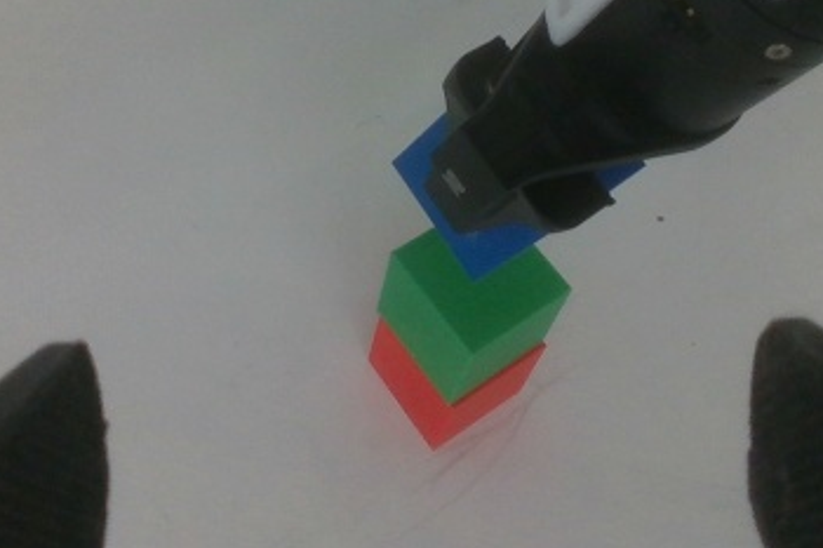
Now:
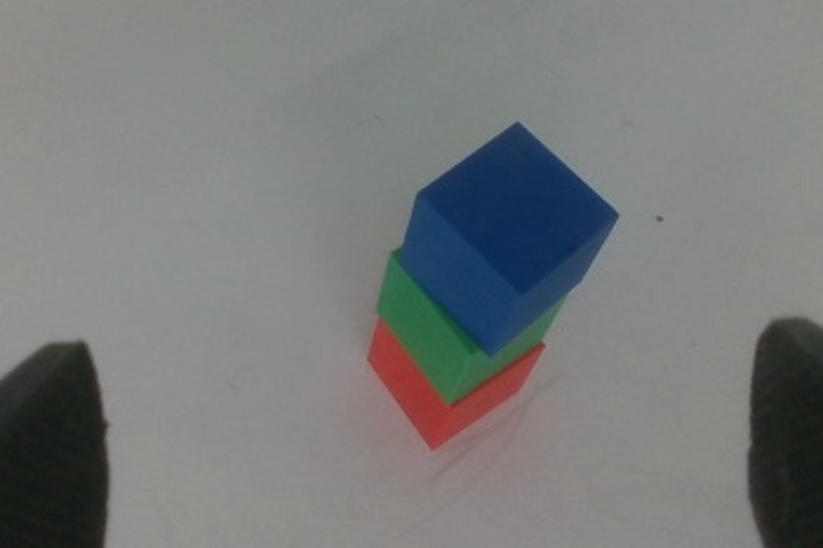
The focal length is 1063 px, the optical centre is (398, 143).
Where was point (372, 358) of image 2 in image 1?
[373, 358]
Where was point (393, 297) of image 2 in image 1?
[394, 297]
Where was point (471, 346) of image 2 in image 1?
[472, 346]
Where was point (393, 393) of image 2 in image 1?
[394, 393]
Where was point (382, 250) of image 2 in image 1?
[382, 250]
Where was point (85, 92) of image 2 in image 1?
[86, 93]
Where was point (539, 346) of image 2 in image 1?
[540, 346]
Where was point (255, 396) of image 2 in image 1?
[255, 396]
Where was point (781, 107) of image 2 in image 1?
[782, 107]
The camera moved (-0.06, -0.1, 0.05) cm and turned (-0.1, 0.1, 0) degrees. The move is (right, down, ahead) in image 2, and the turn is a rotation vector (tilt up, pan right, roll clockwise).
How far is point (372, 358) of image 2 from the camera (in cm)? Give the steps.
In image 1: (373, 358)
Lens distortion: small
Corrected for the turn = (373, 358) rotated by (0.1, -0.1, 0) degrees = (371, 356)
Parallax in y = 356 - 358 = -2 px, too small to triangulate
Estimated depth ≈ 49.0 cm
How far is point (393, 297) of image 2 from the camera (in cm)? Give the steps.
In image 1: (394, 297)
Lens distortion: small
Corrected for the turn = (394, 297) rotated by (0.1, -0.1, 0) degrees = (392, 295)
Parallax in y = 295 - 297 = -2 px, too small to triangulate
Estimated depth ≈ 42.0 cm
